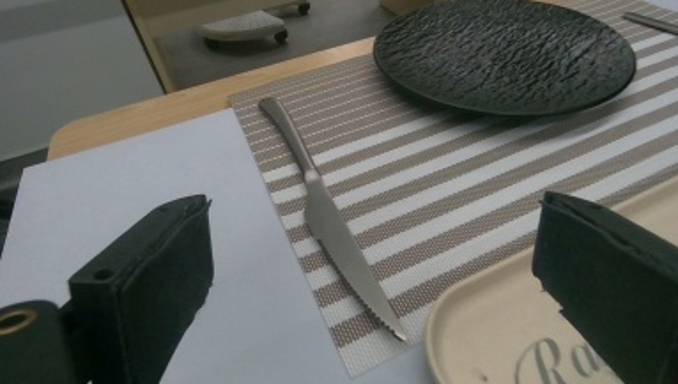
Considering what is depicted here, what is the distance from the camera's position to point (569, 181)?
24.3 cm

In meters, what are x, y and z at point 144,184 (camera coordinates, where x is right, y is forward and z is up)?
(-0.139, 0.271, 0.005)

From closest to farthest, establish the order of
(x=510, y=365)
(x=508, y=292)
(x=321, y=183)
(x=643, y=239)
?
(x=643, y=239)
(x=510, y=365)
(x=508, y=292)
(x=321, y=183)

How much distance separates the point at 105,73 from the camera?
3.847 feet

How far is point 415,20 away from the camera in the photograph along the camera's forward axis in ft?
1.25

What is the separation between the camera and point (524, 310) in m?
0.18

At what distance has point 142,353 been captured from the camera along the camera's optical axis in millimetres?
66

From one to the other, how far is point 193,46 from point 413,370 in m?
1.98

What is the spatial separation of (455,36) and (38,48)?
3.992ft

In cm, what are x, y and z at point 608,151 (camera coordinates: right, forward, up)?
(18.1, 25.9, 2.7)

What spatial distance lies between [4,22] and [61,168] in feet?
3.51

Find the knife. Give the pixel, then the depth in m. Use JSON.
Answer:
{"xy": [324, 216], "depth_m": 0.234}

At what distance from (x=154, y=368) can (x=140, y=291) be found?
1.7 centimetres

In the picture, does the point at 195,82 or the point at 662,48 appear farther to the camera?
the point at 195,82

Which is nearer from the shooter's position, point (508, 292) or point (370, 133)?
point (508, 292)

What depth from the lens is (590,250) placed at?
77mm

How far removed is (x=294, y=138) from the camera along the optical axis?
0.935 ft

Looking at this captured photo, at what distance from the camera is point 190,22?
4.023 feet
